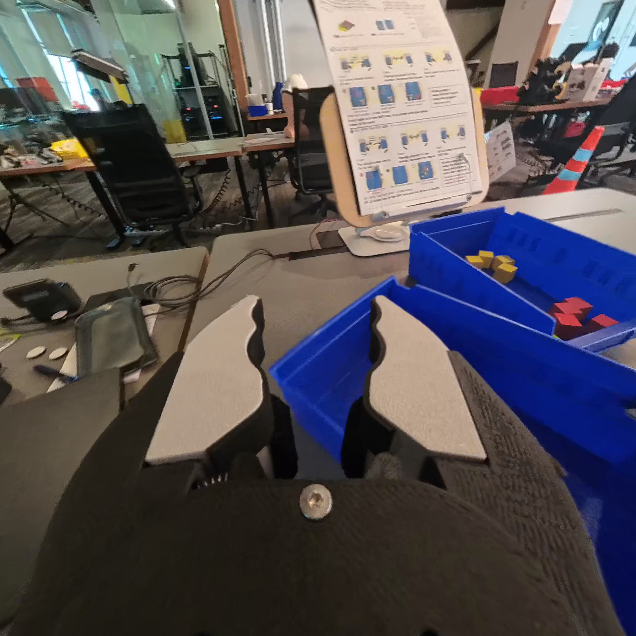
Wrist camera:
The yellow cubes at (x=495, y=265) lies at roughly 20.6 in from the camera.
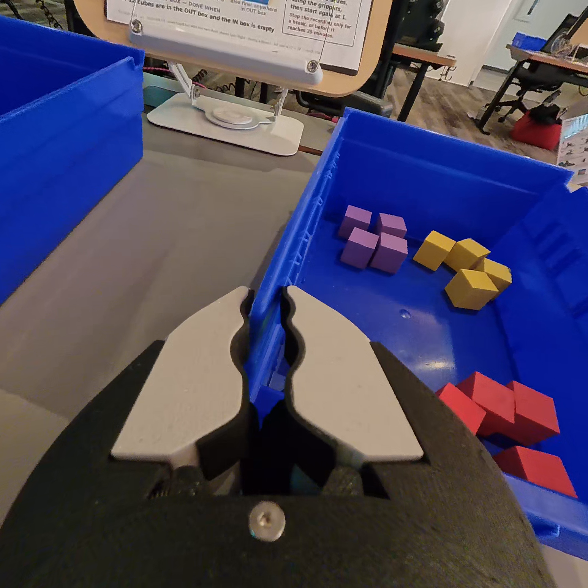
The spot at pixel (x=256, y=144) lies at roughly 17.9 in from the camera.
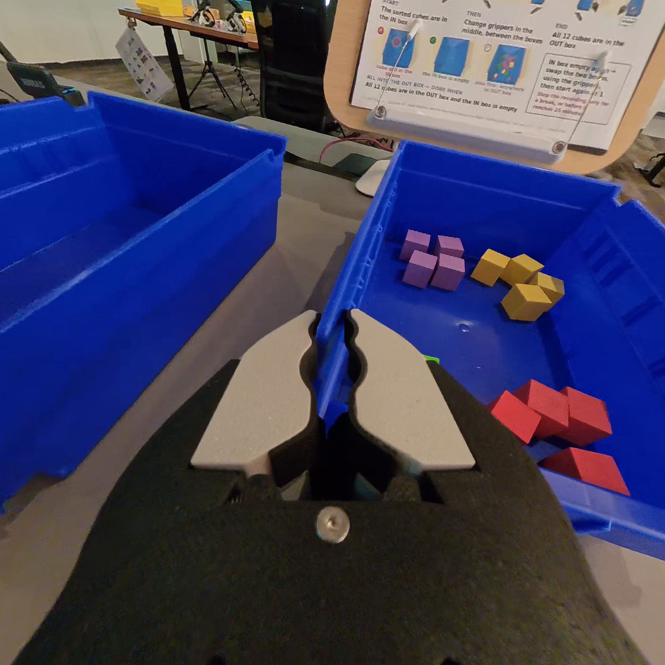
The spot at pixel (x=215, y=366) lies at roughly 8.2 in from the camera.
